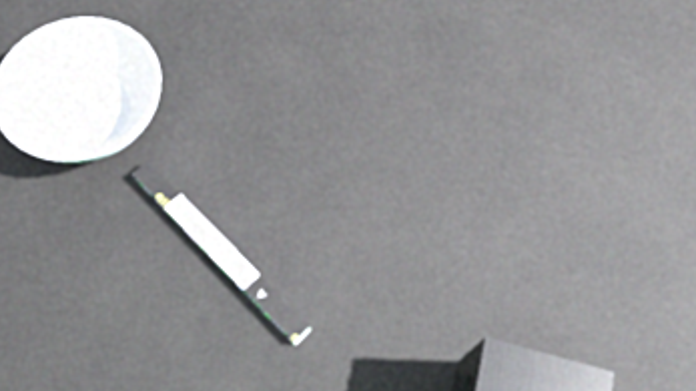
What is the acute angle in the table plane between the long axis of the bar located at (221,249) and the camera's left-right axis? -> 44 degrees
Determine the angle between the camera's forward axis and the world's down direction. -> 25 degrees
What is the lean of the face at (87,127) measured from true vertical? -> 90 degrees
